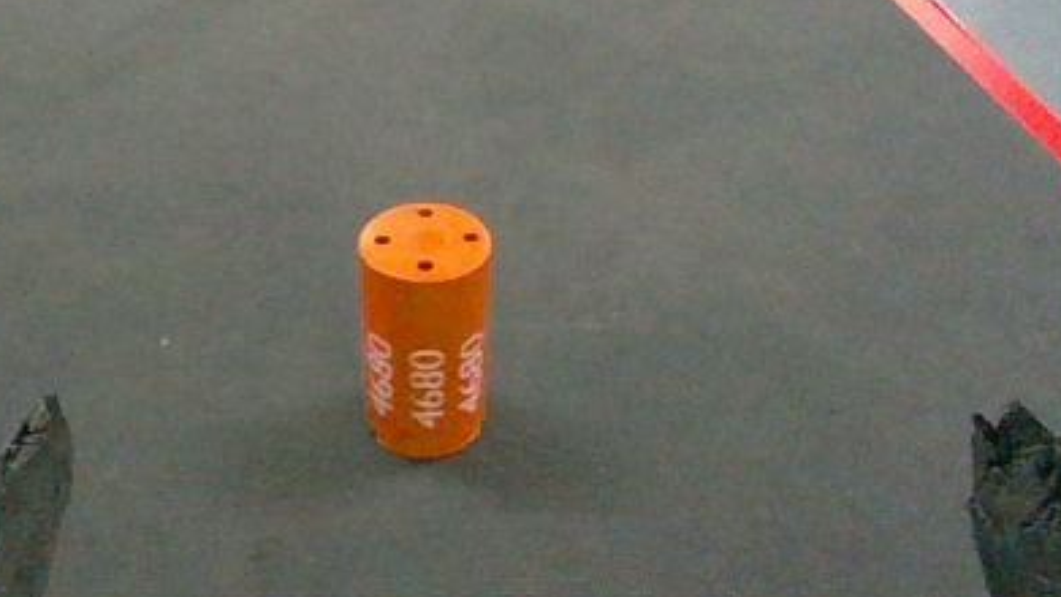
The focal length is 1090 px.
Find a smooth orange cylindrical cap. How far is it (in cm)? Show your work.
Location: (424, 251)
Edges: (426, 204), (426, 457)
Size in the image = 457 − 204 = 253 px
Real size ≈ 8.7 cm
Distance = focal length × real size / size in the image = 1090 × 8.7 / 253 = 37.5 cm
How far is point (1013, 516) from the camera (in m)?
0.092
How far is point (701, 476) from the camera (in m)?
0.369
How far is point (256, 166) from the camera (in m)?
0.556
